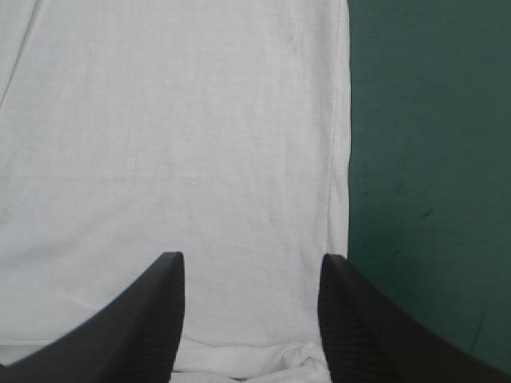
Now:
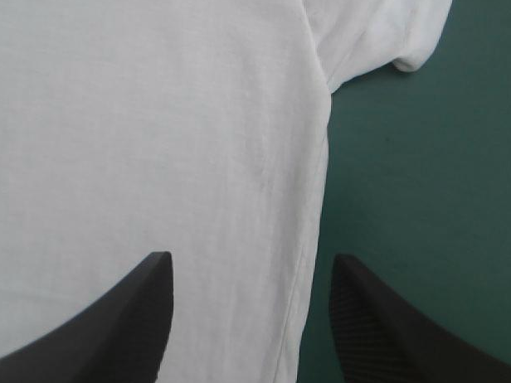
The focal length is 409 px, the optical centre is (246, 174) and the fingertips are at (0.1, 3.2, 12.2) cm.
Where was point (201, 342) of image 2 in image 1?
[260, 191]
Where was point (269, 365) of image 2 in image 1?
[322, 198]
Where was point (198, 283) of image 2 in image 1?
[252, 142]
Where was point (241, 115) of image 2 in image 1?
out of view
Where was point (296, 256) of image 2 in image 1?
[332, 96]
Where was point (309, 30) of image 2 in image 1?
out of view
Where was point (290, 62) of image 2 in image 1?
out of view
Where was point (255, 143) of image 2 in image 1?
[285, 15]
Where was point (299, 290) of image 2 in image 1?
[338, 125]
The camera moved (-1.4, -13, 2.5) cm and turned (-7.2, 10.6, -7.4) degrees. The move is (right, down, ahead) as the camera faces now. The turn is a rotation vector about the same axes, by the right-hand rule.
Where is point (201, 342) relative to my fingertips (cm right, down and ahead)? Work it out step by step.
In image 1: (260, 191)
Lens distortion: small
Without the rotation = (260, 191) rotated by (7.2, -10.6, 7.4) degrees = (185, 136)
Shift in y = 136 - 342 = -206 px
Pixels from centre = 136 - 174 = -38 px
Depth = (focal length * move down - pixels from centre * move ahead) / shift = (409 * (-13) - (-38) * 2.5) / (-206) = (-5317 - (-95)) / (-206) = -5222 / (-206) = 25.3 cm
Right of the camera = (x - centre x) * depth / focal length = (201 - 246) * 25.3 / 409 = -2.8 cm
Down from the camera = (y - centre y) * depth / focal length = (342 - 174) * 25.3 / 409 = 10.4 cm
Offset = (right, down, depth) - fingertips = (-2.8, 10.4, 25.3) - (0.1, 3.2, 12.2) = (-2.9, 7.2, 13.1) cm
Between the fingers? no
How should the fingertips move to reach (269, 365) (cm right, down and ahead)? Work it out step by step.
In image 1: (322, 198)
Lens distortion: small
Without the rotation = (322, 198) rotated by (7.2, -10.6, 7.4) degrees = (245, 151)
Shift in y = 151 - 365 = -214 px
Pixels from centre = 151 - 174 = -23 px
Depth = (focal length * move down - pixels from centre * move ahead) / shift = (409 * (-13) - (-23) * 2.5) / (-214) = (-5317 - (-57.5)) / (-214) = -5259.5 / (-214) = 24.6 cm
Right of the camera = (x - centre x) * depth / focal length = (269 - 246) * 24.6 / 409 = 1.4 cm
Down from the camera = (y - centre y) * depth / focal length = (365 - 174) * 24.6 / 409 = 11.5 cm
Offset = (right, down, depth) - fingertips = (1.4, 11.5, 24.6) - (0.1, 3.2, 12.2) = (1.3, 8.3, 12.4) cm
Between the fingers? no
